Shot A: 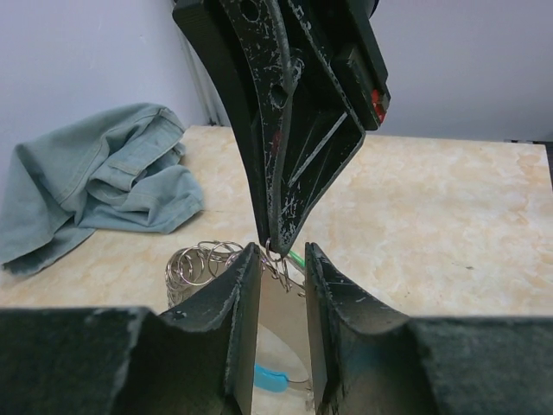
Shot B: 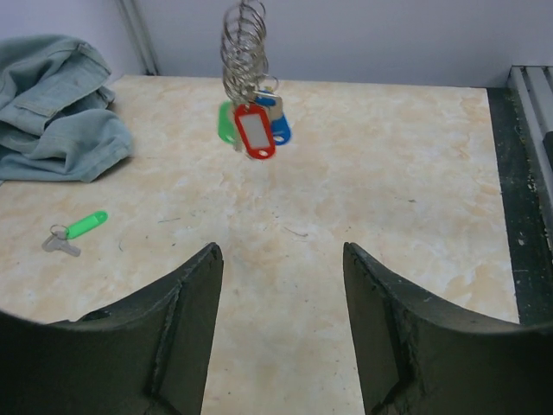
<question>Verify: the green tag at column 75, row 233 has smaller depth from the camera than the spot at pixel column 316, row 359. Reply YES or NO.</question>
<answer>NO</answer>
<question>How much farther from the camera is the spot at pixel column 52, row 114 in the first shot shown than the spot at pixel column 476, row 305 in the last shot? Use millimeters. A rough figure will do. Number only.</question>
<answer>278</answer>
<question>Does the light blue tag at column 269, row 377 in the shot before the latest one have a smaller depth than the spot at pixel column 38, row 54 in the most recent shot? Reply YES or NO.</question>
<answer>YES</answer>
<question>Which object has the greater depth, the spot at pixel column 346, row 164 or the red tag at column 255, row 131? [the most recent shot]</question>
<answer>spot at pixel column 346, row 164</answer>
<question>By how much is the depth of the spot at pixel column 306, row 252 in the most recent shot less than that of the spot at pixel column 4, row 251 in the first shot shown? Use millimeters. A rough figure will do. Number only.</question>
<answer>133</answer>
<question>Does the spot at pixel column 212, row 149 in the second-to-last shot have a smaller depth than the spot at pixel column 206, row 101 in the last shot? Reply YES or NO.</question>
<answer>NO</answer>
